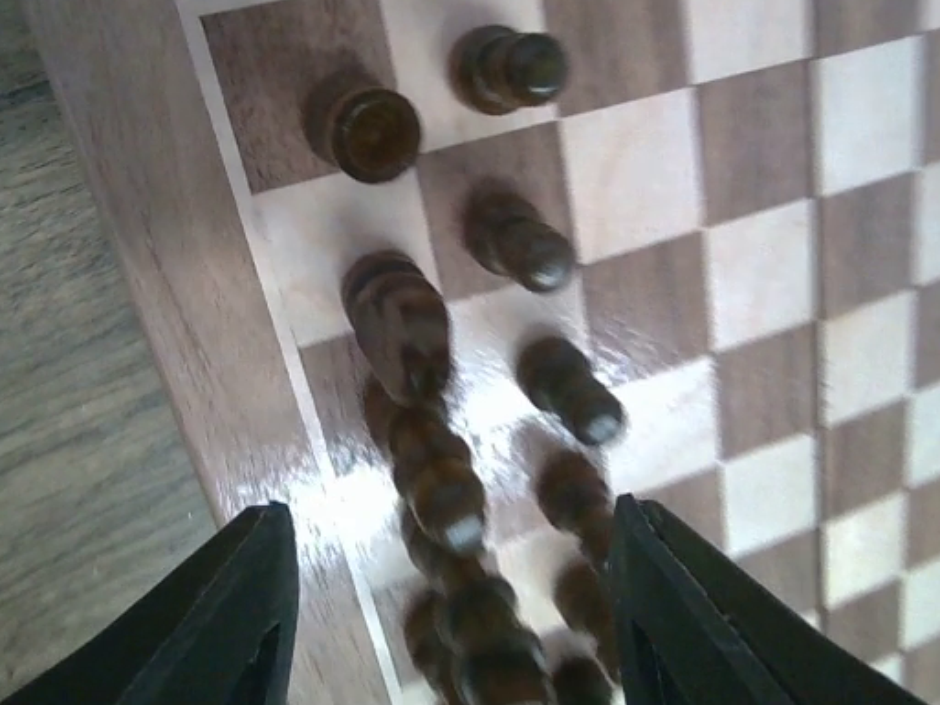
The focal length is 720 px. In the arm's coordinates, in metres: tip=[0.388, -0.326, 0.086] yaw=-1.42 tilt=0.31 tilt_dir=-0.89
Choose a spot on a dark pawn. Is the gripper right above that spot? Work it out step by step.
Dark pawn: pixel (556, 376)
Spot straight below the gripper: (405, 435)
Error right in the image ≈ 0.034 m
Error up in the image ≈ 0.002 m
Image right, in the arm's axes = (cos(yaw), sin(yaw)) = (cos(-1.42), sin(-1.42)) = (0.150, -0.989)
Image up, in the arm's axes = (-sin(yaw), cos(yaw)) = (0.989, 0.150)
Move = error right × image right + error up × image up = 0.034 × (0.150, -0.989) + 0.002 × (0.989, 0.150) = (0.007, -0.033) m
Goal = tip + move = (0.388, -0.326) + (0.007, -0.033) = (0.395, -0.359) m
Length of the move = √(0.007² + (-0.033)²) = 0.034 m
Lined up (within 0.02 m)? 0.034 ≥ 0.02, so no
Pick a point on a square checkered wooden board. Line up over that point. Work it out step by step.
Square checkered wooden board: pixel (779, 162)
Spot straight below the gripper: (405, 435)
Error right in the image ≈ 0.089 m
Error up in the image ≈ 0.041 m
Image right, in the arm's axes = (cos(yaw), sin(yaw)) = (cos(-1.42), sin(-1.42)) = (0.150, -0.989)
Image up, in the arm's axes = (-sin(yaw), cos(yaw)) = (0.989, 0.150)
Move = error right × image right + error up × image up = 0.089 × (0.150, -0.989) + 0.041 × (0.989, 0.150) = (0.054, -0.082) m
Goal = tip + move = (0.388, -0.326) + (0.054, -0.082) = (0.442, -0.408) m
Length of the move = √(0.054² + (-0.082)²) = 0.098 m
Already lined up (within 0.02 m)? 0.098 ≥ 0.02, so no
